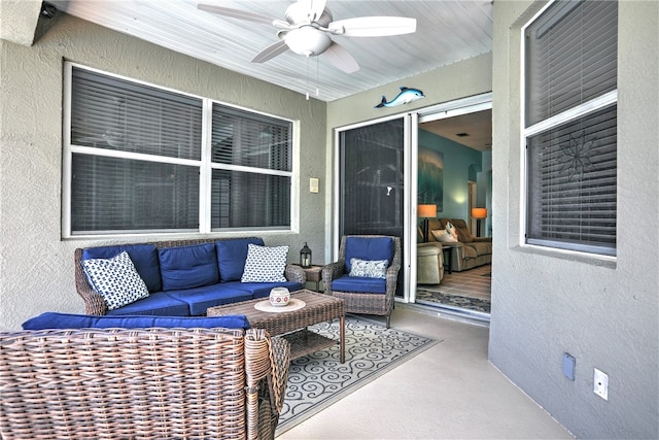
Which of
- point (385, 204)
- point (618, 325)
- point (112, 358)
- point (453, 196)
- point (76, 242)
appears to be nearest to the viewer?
point (112, 358)

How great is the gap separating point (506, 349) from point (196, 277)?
2.84 metres

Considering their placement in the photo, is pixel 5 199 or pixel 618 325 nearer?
pixel 618 325

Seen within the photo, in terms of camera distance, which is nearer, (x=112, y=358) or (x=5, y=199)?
(x=112, y=358)

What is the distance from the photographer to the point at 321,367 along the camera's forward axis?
8.84 feet

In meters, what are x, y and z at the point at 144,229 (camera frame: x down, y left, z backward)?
(0.10, 1.92, -3.59)

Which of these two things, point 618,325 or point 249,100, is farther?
point 249,100

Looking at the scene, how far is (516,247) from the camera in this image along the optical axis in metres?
2.53

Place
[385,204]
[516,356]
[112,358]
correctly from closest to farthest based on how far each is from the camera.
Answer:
1. [112,358]
2. [516,356]
3. [385,204]

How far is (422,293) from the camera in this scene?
4.98 metres

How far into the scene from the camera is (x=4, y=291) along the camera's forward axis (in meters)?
2.71

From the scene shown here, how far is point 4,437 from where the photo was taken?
100 centimetres

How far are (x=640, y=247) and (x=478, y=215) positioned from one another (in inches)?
290

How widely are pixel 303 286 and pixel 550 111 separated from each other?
271 cm

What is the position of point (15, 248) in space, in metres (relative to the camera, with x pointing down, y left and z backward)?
(0.23, 2.51, -2.76)

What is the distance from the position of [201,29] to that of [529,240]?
3354mm

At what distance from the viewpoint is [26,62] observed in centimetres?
279

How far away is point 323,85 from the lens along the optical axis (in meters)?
4.58

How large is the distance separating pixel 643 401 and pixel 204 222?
384cm

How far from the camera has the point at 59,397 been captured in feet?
3.32

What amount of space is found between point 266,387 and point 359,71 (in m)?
3.78

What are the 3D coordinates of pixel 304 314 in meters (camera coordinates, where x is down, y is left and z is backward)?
(0.69, 0.18, -2.50)

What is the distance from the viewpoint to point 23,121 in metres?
2.78
